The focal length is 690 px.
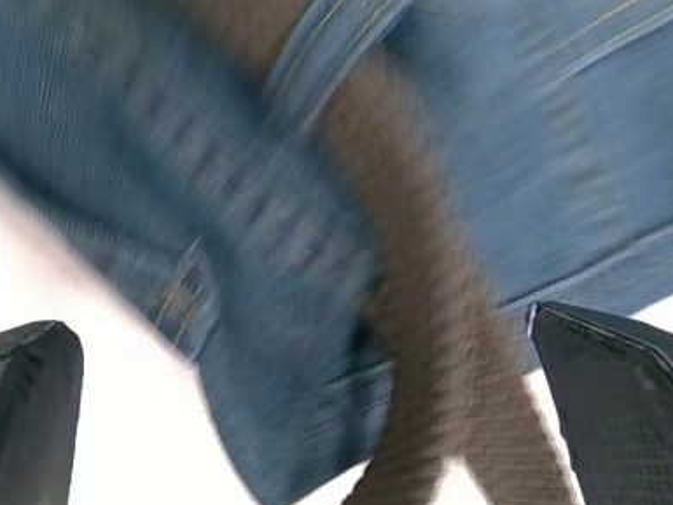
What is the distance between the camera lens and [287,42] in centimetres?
12.1

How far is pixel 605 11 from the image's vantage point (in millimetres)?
185

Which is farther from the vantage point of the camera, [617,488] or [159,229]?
[159,229]

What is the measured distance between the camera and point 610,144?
18.6 cm

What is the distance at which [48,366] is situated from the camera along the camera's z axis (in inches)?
3.13

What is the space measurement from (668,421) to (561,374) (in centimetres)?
2.4

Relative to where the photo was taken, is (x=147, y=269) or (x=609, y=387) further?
(x=147, y=269)

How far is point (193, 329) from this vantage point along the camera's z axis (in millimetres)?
149

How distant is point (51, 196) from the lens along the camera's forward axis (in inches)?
6.00

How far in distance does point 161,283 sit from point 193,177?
0.088 feet

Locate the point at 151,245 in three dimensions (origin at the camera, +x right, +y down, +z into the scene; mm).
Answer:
(-41, -2, 148)

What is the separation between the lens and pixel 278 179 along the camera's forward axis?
0.424 feet

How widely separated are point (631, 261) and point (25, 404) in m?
0.166

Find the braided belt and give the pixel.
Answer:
(404, 294)

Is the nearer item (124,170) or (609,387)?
(609,387)

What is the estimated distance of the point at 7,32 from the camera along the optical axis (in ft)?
0.453

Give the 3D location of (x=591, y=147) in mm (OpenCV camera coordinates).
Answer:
(65, -27, 183)
